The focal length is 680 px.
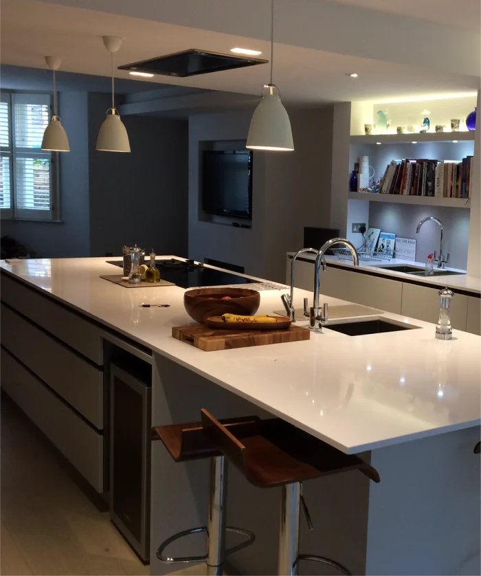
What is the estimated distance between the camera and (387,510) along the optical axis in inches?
79.6

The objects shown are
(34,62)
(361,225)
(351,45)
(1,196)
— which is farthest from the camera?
(1,196)

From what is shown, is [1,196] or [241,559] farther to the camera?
[1,196]

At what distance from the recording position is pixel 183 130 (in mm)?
10086

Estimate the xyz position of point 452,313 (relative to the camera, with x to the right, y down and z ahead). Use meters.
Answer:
(1.45, 0.17, 4.70)

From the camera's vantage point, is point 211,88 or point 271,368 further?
point 211,88

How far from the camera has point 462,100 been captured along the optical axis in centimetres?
550

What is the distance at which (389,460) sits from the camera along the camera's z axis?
200cm

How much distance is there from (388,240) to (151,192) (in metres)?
4.62

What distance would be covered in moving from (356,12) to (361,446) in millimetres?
3005

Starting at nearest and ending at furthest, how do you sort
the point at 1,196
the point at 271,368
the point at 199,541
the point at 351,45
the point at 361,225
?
1. the point at 271,368
2. the point at 199,541
3. the point at 351,45
4. the point at 361,225
5. the point at 1,196

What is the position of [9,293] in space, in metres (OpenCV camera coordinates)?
(-1.49, 0.04, 4.40)

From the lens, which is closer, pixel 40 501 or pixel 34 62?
pixel 40 501

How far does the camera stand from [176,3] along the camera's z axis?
325 cm

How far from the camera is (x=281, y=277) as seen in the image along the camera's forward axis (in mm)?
7469

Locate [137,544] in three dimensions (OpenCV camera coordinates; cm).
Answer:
(-43, 107, 285)

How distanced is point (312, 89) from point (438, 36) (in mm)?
1227

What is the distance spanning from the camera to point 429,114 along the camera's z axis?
5742 mm

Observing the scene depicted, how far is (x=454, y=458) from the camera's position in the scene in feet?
7.04

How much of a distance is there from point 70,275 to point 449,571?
287 cm

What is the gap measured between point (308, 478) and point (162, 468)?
102 cm

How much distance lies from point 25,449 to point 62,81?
218 inches

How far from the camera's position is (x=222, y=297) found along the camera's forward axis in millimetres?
3109
